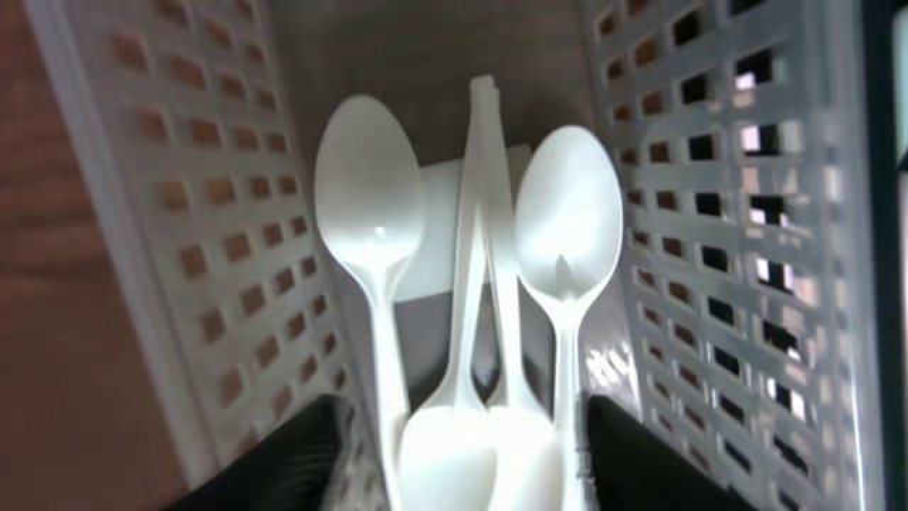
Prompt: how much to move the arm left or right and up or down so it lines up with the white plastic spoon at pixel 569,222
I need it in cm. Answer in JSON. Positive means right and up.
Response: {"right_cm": 4, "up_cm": 2}

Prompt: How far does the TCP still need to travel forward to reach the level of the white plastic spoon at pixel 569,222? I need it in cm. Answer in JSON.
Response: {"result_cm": 6}

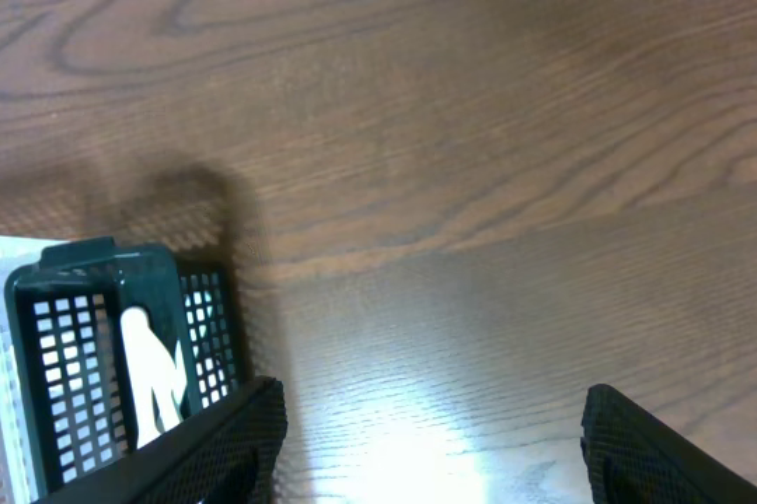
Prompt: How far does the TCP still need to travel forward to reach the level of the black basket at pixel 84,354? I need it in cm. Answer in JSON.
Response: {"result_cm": 22}

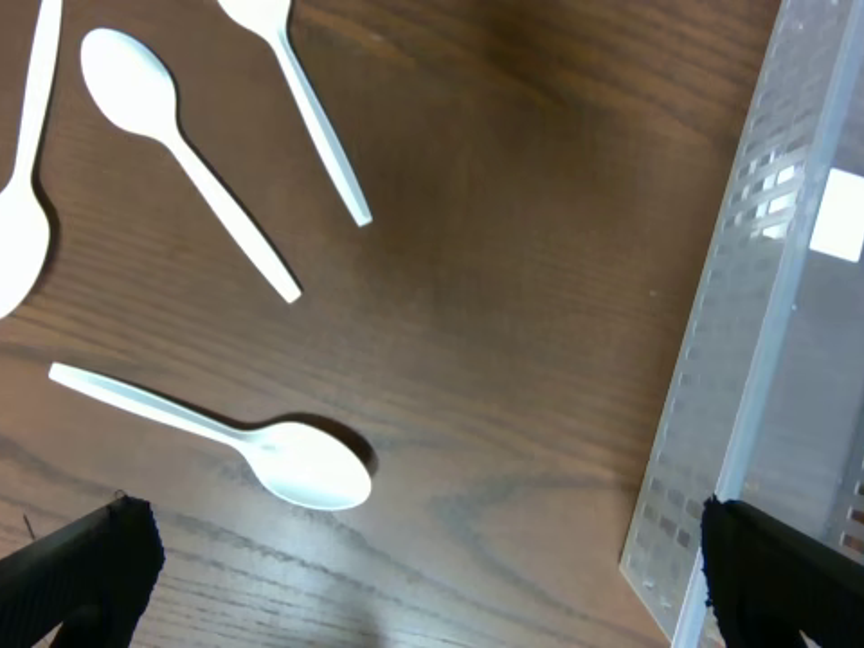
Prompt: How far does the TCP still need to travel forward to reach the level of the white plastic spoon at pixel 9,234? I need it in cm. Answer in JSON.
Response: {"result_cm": 20}

